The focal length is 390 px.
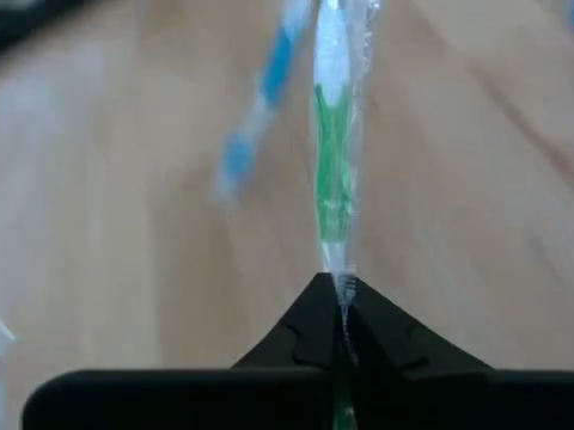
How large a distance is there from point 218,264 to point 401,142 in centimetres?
10.4

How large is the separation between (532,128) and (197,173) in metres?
0.166

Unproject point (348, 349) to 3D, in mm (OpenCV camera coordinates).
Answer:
(14, 31, 88)

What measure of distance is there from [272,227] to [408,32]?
0.132m

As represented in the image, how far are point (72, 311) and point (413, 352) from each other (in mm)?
202

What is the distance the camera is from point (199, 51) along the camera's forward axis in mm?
281

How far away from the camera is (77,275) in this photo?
22.0cm

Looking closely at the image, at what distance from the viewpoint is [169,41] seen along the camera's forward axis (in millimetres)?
304

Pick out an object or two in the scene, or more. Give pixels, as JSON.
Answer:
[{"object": "wrapped green toothbrush", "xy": [330, 157]}]

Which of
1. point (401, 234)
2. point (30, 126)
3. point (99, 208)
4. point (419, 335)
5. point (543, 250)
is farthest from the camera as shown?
point (30, 126)

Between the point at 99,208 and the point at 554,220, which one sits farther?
the point at 99,208

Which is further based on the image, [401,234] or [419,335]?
[401,234]

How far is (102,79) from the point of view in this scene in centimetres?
31.7

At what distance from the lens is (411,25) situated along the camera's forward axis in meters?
0.212

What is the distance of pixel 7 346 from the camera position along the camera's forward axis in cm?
21.4

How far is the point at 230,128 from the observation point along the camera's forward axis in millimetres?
230

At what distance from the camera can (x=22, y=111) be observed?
34.4 cm

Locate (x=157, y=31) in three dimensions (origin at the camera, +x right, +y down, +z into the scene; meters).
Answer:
(-0.106, -0.150, 0.319)
